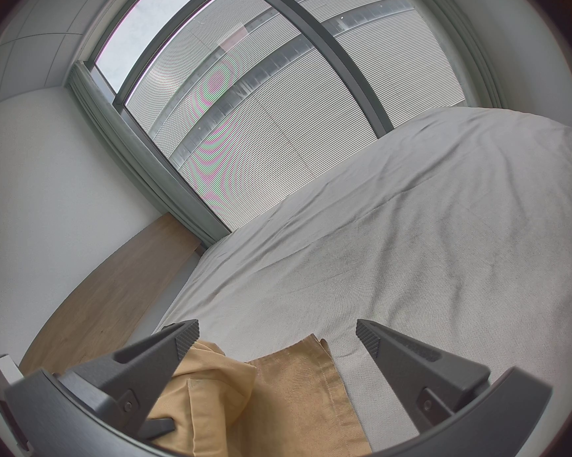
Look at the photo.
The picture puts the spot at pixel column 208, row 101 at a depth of 97 centimetres.
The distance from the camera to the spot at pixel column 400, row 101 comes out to 80 centimetres.
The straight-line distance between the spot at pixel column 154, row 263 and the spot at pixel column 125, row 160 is 90 centimetres.
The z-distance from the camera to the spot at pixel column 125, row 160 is 99 centimetres.
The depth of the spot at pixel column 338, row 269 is 34 centimetres.
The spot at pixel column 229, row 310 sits 46 centimetres from the camera.
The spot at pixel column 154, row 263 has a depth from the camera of 94 centimetres.
